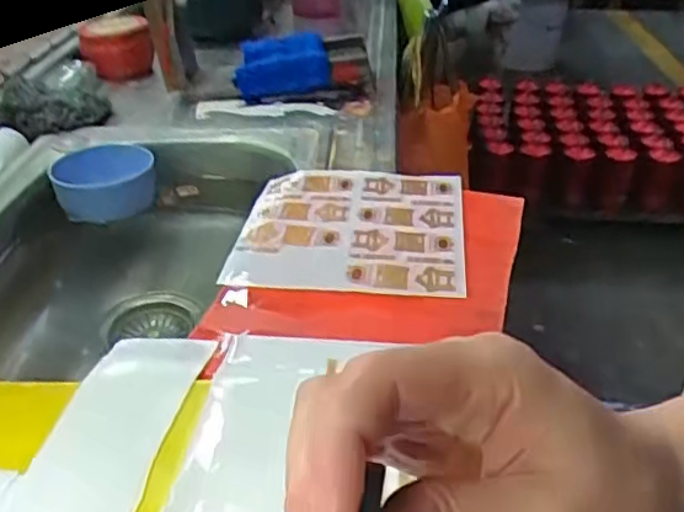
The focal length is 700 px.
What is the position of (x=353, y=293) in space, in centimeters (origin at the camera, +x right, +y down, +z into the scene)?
(0.9, 2.9, 54.2)

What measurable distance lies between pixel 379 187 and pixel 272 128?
224mm

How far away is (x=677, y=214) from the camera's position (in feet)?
6.790

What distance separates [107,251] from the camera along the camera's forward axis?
0.793 meters

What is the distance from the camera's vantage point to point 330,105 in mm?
911

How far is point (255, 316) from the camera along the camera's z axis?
517 millimetres

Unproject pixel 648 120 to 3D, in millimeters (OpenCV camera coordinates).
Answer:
(984, -436, 2230)

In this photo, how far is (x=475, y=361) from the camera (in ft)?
0.651

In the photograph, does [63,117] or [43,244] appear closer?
[43,244]

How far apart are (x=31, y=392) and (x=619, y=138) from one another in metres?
2.026

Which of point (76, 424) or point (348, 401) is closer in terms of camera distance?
point (348, 401)

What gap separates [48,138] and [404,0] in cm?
78.5

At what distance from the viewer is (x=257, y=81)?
93.3 centimetres

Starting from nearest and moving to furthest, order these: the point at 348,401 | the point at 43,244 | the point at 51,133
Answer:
the point at 348,401
the point at 43,244
the point at 51,133

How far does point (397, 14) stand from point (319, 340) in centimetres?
96.9

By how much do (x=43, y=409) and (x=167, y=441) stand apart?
8.5 cm

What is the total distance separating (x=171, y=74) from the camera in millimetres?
913

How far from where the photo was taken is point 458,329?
514 mm

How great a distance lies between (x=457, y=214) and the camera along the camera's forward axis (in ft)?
2.086

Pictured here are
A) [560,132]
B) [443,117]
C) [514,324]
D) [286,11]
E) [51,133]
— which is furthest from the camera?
[560,132]

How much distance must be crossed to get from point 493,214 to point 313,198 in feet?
0.562

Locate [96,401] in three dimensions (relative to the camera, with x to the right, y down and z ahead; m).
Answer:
(-0.157, 0.093, 0.444)

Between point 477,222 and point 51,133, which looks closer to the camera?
point 477,222
